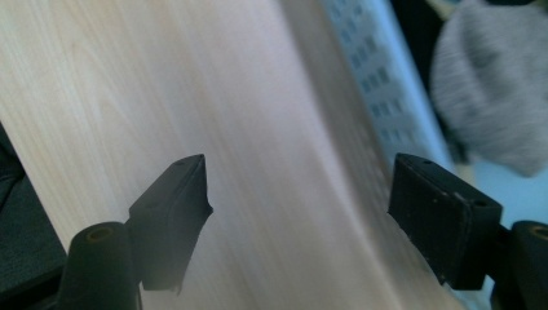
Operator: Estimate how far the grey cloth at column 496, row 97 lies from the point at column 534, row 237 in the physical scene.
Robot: I'd say 14.1 cm.
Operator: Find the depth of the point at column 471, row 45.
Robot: Maybe 16.4 cm.
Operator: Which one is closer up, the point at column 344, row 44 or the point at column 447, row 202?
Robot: The point at column 447, row 202 is nearer the lens.
